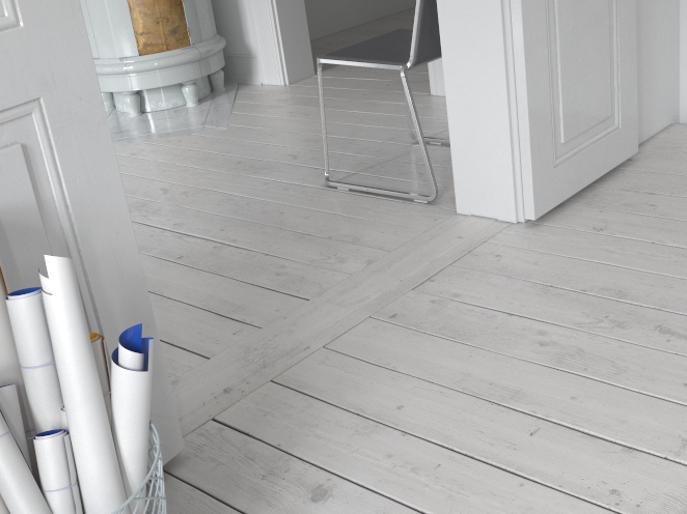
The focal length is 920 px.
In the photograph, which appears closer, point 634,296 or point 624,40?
point 634,296

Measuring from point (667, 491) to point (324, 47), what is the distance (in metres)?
4.72

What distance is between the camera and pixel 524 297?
229cm

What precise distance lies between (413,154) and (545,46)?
1013mm

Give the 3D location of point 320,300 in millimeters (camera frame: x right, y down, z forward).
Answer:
(-62, 113, 2429)

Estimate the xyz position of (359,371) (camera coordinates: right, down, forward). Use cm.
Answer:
(4, 26, 206)

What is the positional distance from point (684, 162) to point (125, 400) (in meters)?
2.32

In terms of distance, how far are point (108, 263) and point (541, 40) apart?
1467 mm

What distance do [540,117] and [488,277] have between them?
512 mm

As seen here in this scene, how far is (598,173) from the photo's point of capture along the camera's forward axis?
9.57 ft

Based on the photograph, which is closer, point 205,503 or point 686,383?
point 205,503

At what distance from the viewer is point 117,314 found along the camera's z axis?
64.5 inches

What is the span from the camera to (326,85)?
4845 mm

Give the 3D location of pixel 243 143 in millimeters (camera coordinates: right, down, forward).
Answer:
(-437, -496, 3997)

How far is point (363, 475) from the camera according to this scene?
172 cm

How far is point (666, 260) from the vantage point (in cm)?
237

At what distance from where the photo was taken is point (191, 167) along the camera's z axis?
3.76 metres

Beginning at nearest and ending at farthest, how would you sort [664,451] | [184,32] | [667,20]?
[664,451] < [667,20] < [184,32]

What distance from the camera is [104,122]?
156 cm

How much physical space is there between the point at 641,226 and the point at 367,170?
112cm

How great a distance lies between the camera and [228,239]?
292 centimetres

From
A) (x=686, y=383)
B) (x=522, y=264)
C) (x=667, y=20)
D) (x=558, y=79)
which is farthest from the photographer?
(x=667, y=20)

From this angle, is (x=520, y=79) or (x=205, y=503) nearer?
(x=205, y=503)
